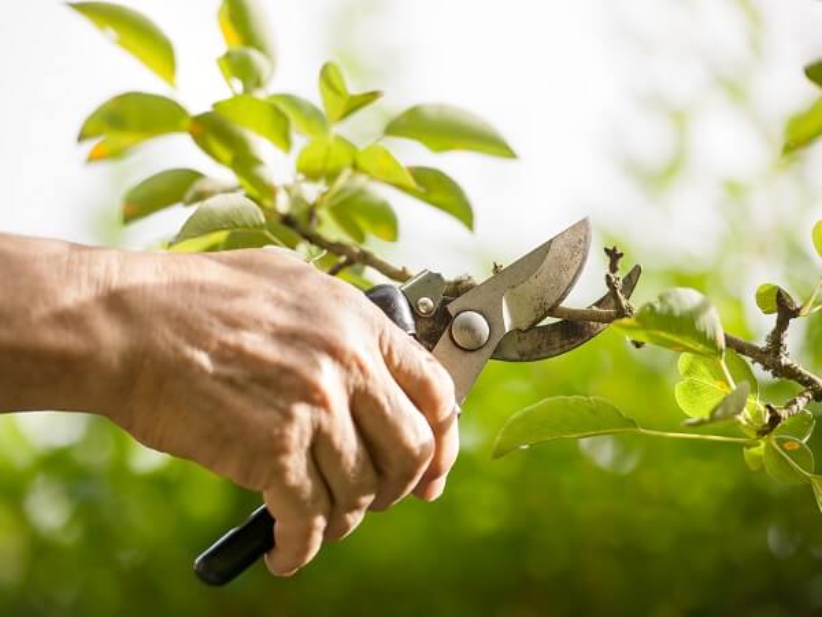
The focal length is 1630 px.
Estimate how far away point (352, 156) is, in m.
0.757
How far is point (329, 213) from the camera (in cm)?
78.7
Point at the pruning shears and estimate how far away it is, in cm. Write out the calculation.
Position in the image: (458, 346)
Opposite edges: (195, 564), (589, 239)
Apparent span = √((589 - 195)² + (564 - 239)²) = 511 px
Actual span ≈ 21.8 cm
Depth = focal length · actual span / apparent span = 1630 · 21.8 / 511 = 69.5 cm
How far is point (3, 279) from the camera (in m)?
0.610
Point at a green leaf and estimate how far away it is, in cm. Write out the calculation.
Position in the image: (561, 422)
Opposite edges: (497, 435), (630, 418)
Apparent span = √((630 - 497)² + (435 - 418)²) = 134 px
Actual span ≈ 5.3 cm
Depth = focal length · actual span / apparent span = 1630 · 5.3 / 134 = 64.5 cm
